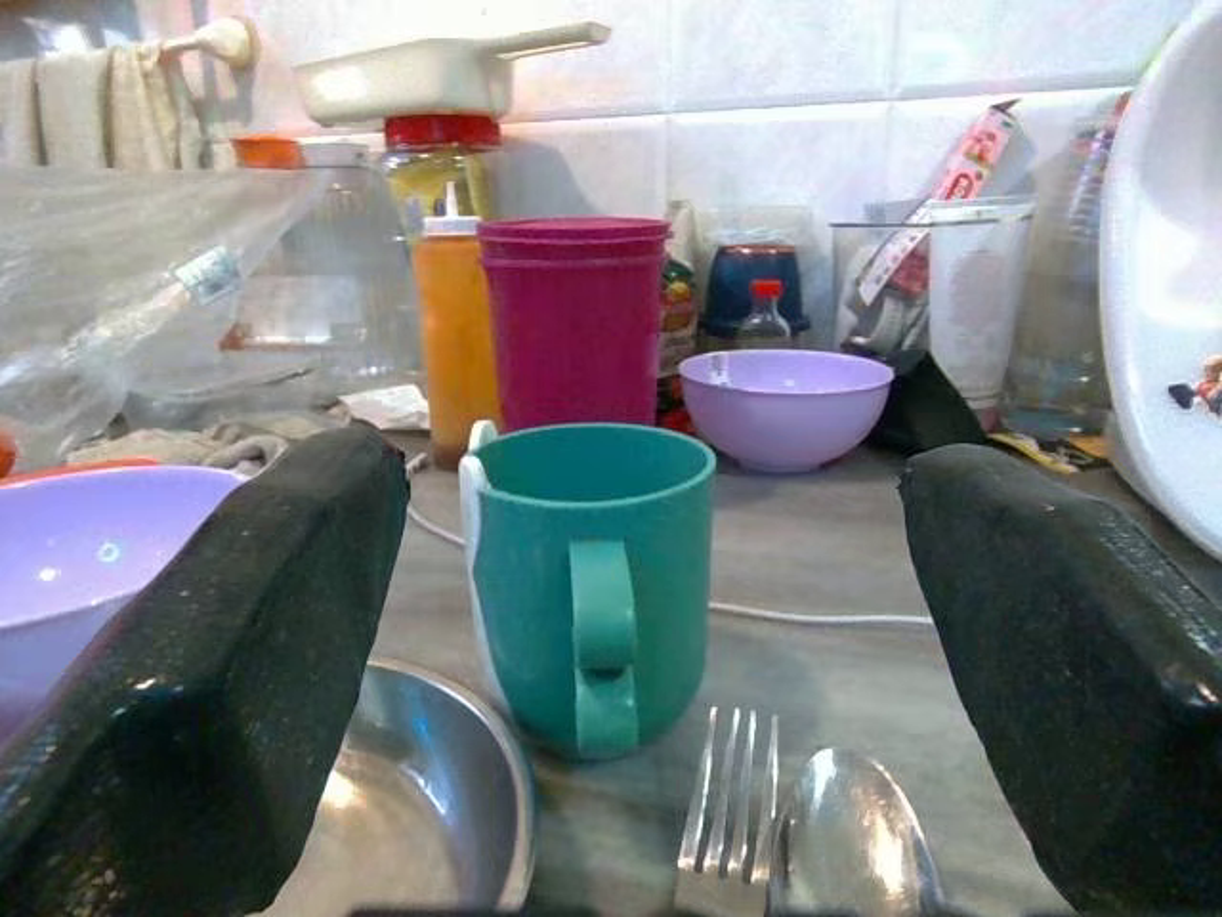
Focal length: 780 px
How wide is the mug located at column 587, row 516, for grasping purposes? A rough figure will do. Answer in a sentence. The mug located at column 587, row 516 has a width of 7 centimetres.
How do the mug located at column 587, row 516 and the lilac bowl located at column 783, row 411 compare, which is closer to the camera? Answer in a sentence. Of the mug located at column 587, row 516 and the lilac bowl located at column 783, row 411, nearest the camera position is the mug.
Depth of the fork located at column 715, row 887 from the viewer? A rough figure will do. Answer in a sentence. Relative to the camera, the fork located at column 715, row 887 sits at a depth of 19 centimetres.
